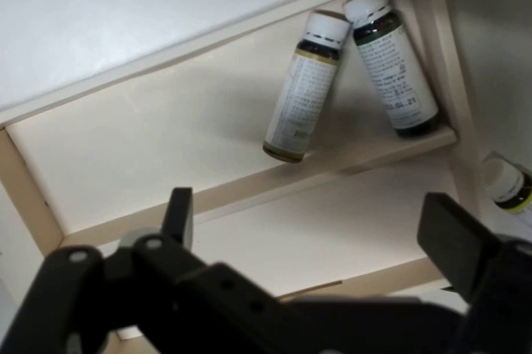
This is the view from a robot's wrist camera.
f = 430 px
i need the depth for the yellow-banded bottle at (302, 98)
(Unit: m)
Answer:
Estimated at 0.222 metres.
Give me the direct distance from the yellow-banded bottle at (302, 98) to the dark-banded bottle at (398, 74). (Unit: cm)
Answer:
About 4.8 centimetres.
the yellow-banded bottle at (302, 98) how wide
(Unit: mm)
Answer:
Something like 24 millimetres.
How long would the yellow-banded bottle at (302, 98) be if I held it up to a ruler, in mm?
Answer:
It measures roughly 81 millimetres.
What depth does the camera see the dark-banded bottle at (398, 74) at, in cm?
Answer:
Somewhere near 21.2 centimetres.
